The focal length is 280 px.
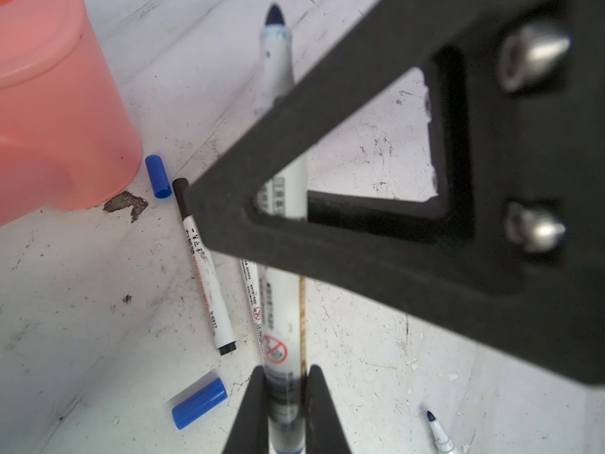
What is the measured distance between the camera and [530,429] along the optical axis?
246mm

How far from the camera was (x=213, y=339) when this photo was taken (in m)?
0.21

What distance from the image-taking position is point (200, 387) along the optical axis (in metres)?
0.19

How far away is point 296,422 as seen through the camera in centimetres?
8.7

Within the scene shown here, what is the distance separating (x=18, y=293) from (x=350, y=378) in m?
0.25

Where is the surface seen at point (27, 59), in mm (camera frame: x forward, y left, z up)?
(120, 127, 72)

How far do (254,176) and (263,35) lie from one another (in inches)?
1.15

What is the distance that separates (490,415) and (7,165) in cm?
36.9

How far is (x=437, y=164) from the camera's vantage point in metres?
0.06

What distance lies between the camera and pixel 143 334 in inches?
7.69

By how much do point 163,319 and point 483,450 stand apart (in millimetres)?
269

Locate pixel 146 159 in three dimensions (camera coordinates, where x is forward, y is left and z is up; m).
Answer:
(0.231, 0.134, 0.054)

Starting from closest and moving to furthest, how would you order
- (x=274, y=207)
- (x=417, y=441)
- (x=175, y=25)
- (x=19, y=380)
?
(x=274, y=207) < (x=19, y=380) < (x=417, y=441) < (x=175, y=25)

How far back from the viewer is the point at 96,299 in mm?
194

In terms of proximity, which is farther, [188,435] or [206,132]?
[206,132]

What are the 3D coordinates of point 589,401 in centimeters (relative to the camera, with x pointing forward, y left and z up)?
(27.1, -26.4, -15.0)

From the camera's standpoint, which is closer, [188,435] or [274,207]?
[274,207]

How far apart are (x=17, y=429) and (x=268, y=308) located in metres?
0.20

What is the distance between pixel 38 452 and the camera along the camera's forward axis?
0.16 m

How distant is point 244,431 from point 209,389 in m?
0.14

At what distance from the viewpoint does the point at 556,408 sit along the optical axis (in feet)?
0.85

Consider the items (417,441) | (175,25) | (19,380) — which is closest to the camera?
(19,380)
